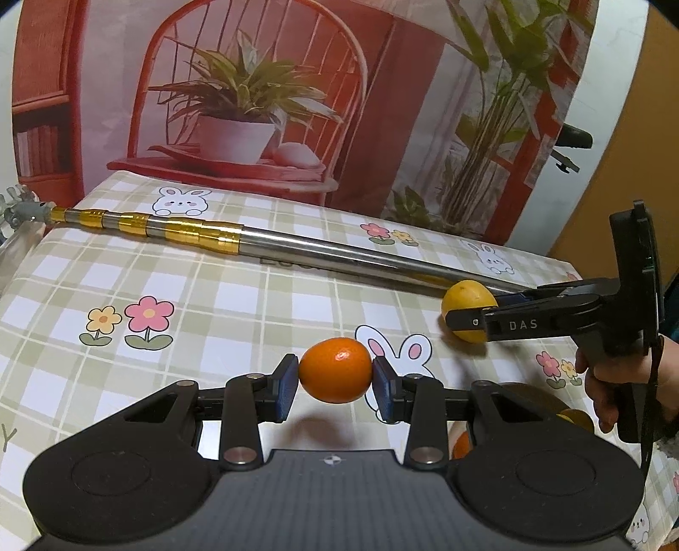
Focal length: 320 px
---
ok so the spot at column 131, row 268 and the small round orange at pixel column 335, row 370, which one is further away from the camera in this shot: The more distant is the spot at column 131, row 268.
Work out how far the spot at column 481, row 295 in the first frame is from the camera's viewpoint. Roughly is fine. That's 26 centimetres.
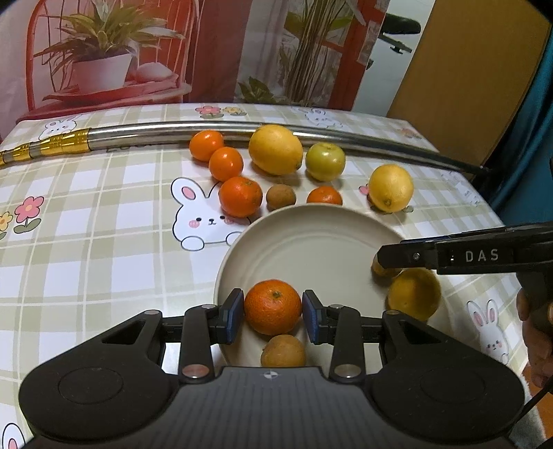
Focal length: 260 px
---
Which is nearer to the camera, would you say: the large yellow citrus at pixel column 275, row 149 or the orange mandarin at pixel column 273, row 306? Closer: the orange mandarin
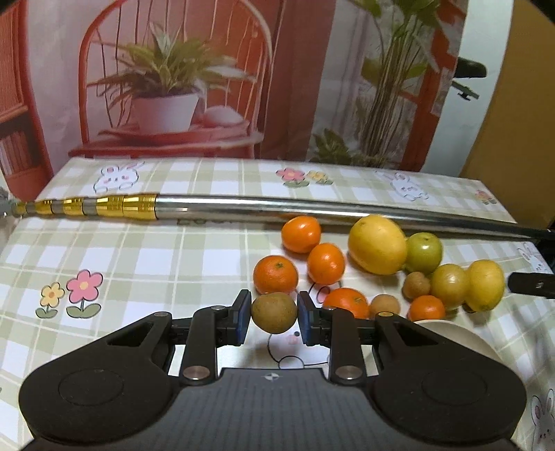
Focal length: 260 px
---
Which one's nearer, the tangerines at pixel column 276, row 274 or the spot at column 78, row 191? The tangerines at pixel column 276, row 274.
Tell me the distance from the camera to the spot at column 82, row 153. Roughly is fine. Roughly 44 centimetres from the viewpoint.
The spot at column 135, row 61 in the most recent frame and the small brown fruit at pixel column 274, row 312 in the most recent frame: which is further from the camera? The spot at column 135, row 61 in the most recent frame, by depth.
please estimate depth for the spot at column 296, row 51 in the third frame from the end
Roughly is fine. It's 39 centimetres away.
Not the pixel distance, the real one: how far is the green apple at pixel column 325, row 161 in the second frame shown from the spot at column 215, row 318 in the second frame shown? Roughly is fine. Approximately 21 centimetres.
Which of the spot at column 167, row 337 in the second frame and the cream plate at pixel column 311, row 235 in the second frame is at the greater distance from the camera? The cream plate at pixel column 311, row 235 in the second frame, I'd say.
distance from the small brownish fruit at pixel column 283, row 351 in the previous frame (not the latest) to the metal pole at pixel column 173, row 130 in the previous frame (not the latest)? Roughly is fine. I get 25 centimetres.
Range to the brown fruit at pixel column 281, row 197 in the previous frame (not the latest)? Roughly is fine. The camera is 22 centimetres from the brown fruit at pixel column 281, row 197 in the previous frame (not the latest).
